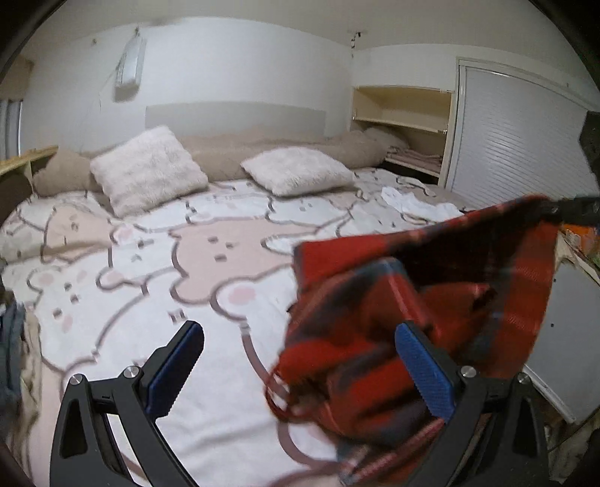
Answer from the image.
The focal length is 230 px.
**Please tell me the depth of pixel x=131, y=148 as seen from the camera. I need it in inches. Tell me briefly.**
The picture puts pixel x=131, y=148 at a depth of 23.9 inches.

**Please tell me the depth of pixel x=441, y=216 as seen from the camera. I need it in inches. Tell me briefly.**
The picture puts pixel x=441, y=216 at a depth of 27.1 inches.

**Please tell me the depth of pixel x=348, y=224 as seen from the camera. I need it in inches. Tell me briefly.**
The picture puts pixel x=348, y=224 at a depth of 24.4 inches.

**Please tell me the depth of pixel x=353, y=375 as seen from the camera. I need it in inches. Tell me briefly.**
The picture puts pixel x=353, y=375 at a depth of 5.9 inches.

